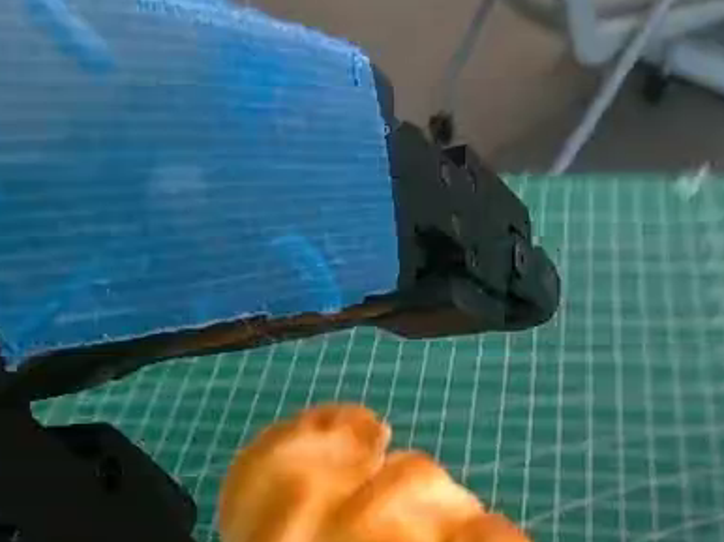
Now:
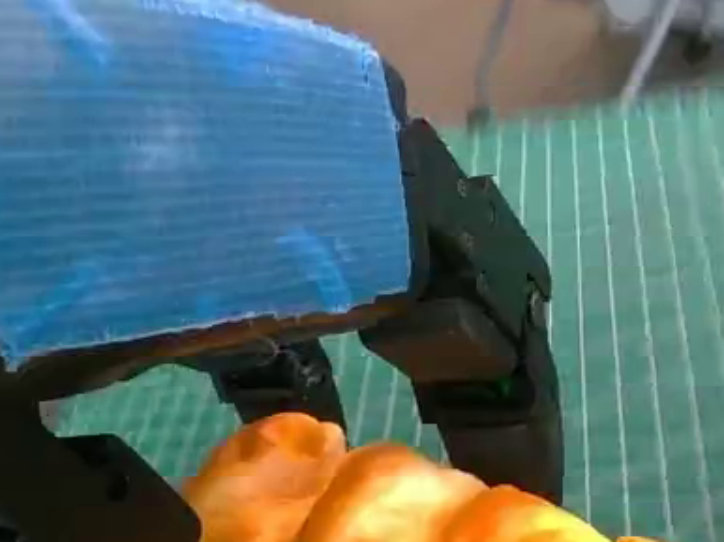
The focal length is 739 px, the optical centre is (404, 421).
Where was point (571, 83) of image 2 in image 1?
[533, 103]
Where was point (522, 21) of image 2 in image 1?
[494, 33]
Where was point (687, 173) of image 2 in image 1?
[614, 250]
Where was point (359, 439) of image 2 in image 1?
hidden
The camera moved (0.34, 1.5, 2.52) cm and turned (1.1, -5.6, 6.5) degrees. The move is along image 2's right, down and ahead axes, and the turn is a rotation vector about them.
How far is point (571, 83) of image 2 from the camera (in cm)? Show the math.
Match in image 1: (533, 103)
Lens distortion: small
Without the rotation = (533, 103) rotated by (-1.1, 5.6, -6.5) degrees = (571, 97)
Disparity in y = 97 - 83 = 14 px
Pixels from centre = 97 - 421 = -324 px
Depth = (focal length * move down - pixels from centre * move ahead) / disparity = (739 * 1.5 - (-324) * 2.52) / 14 = (1108.5 - (-816.48)) / 14 = 1924.98 / 14 = 137.5 cm
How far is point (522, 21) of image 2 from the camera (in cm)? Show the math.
Match in image 1: (494, 33)
Lens distortion: small
Without the rotation = (494, 33) rotated by (-1.1, 5.6, -6.5) degrees = (523, 34)
Disparity in y = 34 - 21 = 13 px
Pixels from centre = 34 - 421 = -387 px
Depth = (focal length * move down - pixels from centre * move ahead) / disparity = (739 * 1.5 - (-387) * 2.52) / 13 = (1108.5 - (-975.24)) / 13 = 2083.74 / 13 = 160.3 cm
